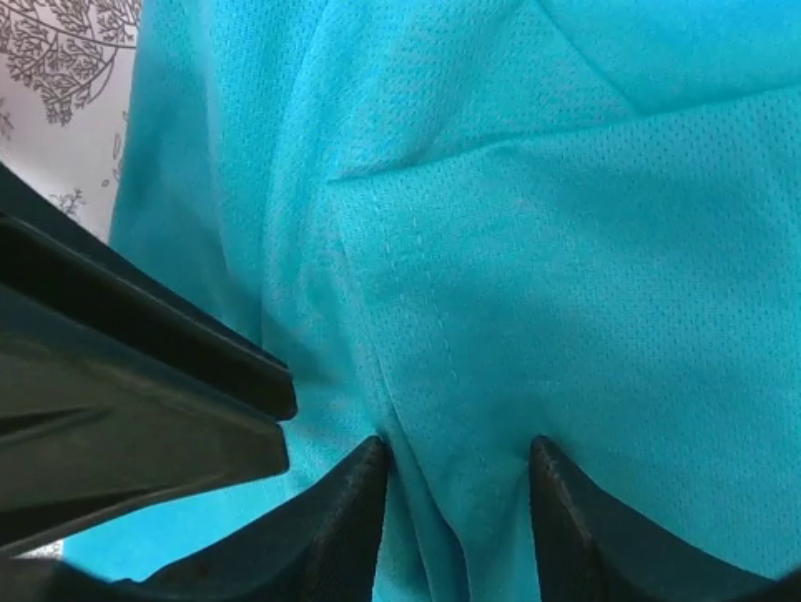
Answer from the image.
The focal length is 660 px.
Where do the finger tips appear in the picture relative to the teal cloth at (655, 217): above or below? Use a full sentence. In the picture, the finger tips are below the teal cloth at (655, 217).
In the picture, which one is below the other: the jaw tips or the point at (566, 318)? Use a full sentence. In the picture, the jaw tips are below the point at (566, 318).
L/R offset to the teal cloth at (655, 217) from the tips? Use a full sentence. The lateral shift required before the jaws line up with the teal cloth at (655, 217) is 3.7 cm right.
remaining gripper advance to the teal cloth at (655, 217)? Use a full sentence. Ignoring sideways offset, the teal cloth at (655, 217) is ahead of the fingertips along the gripper's pointing direction by 1.7 cm.
